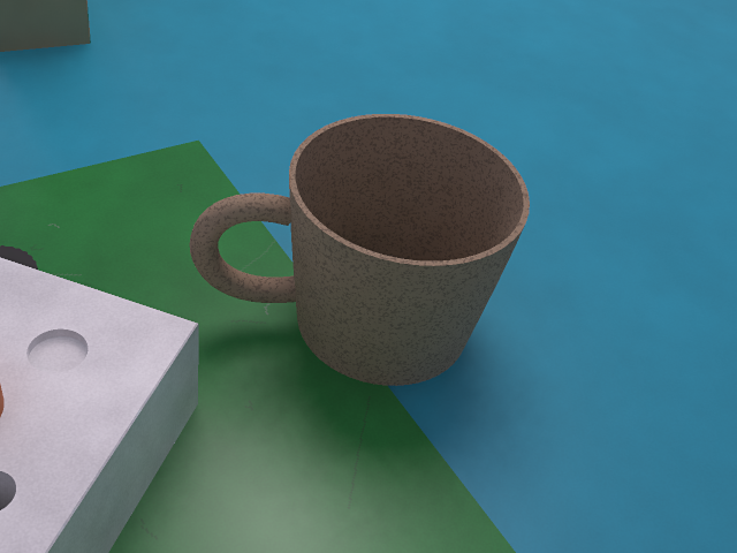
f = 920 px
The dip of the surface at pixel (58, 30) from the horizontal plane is 90 deg.
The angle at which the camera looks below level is 43 deg.
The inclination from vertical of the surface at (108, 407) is 90 deg.
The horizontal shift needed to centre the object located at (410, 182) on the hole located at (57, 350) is 12.5 cm.
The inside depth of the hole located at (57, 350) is 0.3 cm.
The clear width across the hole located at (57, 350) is 1.8 cm.
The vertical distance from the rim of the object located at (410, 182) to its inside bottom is 6.3 cm.
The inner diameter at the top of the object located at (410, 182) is 8.0 cm.
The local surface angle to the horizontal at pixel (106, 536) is 90 deg.
